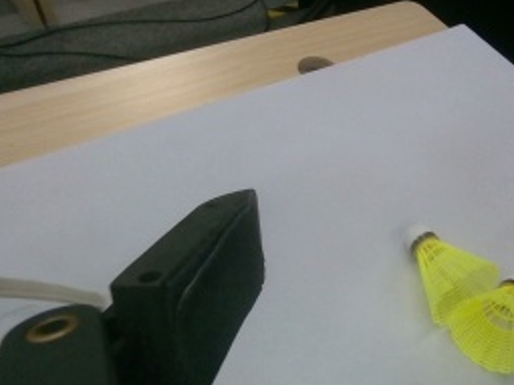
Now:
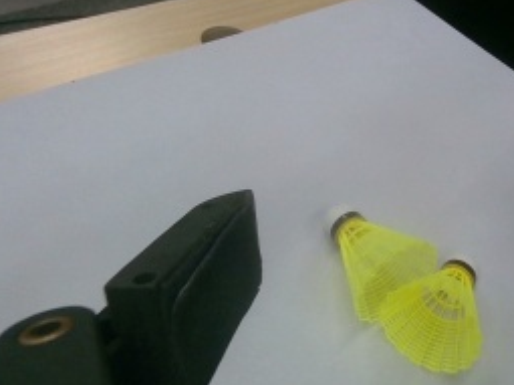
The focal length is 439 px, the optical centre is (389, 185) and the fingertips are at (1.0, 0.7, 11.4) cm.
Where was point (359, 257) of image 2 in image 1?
[437, 271]
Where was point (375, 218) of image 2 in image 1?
[448, 238]
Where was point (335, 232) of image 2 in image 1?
[414, 248]
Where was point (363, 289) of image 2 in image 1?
[440, 298]
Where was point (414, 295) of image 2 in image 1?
[475, 306]
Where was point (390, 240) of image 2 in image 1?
[462, 259]
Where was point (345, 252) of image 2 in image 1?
[424, 266]
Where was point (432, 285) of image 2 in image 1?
[492, 299]
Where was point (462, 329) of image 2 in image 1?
out of view
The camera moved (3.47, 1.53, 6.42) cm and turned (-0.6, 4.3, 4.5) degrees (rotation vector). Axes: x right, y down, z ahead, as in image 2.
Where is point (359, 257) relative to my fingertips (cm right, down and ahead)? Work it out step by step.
Same point in image 1: (437, 271)
Lens distortion: small
Without the rotation = (437, 271) rotated by (0.6, -4.3, -4.5) degrees = (410, 263)
Shift in x = 410 - 359 = 51 px
Pixels from centre = 410 - 389 = 21 px
Depth = (focal length * move right - pixels from centre * move ahead) / shift = (439 * 3.47 - 21 * 6.42) / 51 = (1523.33 - 134.82) / 51 = 1388.51 / 51 = 27.2 cm
Right of the camera = (x - centre x) * depth / focal length = (359 - 389) * 27.2 / 439 = -1.9 cm
Down from the camera = (y - centre y) * depth / focal length = (257 - 185) * 27.2 / 439 = 4.5 cm
From the fingertips = (right, down, depth) - fingertips = (-1.9, 4.5, 27.2) - (1.0, 0.7, 11.4) = (-2.9, 3.8, 15.8) cm
Would the fingertips close on that exact spot? no
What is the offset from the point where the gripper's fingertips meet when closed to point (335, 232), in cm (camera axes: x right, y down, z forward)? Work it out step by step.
Same point in image 1: (414, 248)
Lens distortion: small
Without the rotation = (414, 248) rotated by (0.6, -4.3, -4.5) degrees = (386, 242)
Shift in x = 386 - 335 = 51 px
Pixels from centre = 386 - 389 = -3 px
Depth = (focal length * move right - pixels from centre * move ahead) / shift = (439 * 3.47 - (-3) * 6.42) / 51 = (1523.33 - (-19.26)) / 51 = 1542.59 / 51 = 30.2 cm
Right of the camera = (x - centre x) * depth / focal length = (335 - 389) * 30.2 / 439 = -3.7 cm
Down from the camera = (y - centre y) * depth / focal length = (232 - 185) * 30.2 / 439 = 3.2 cm
From the fingertips = (right, down, depth) - fingertips = (-3.7, 3.2, 30.2) - (1.0, 0.7, 11.4) = (-4.7, 2.5, 18.8) cm
Would the fingertips close on that exact spot? no
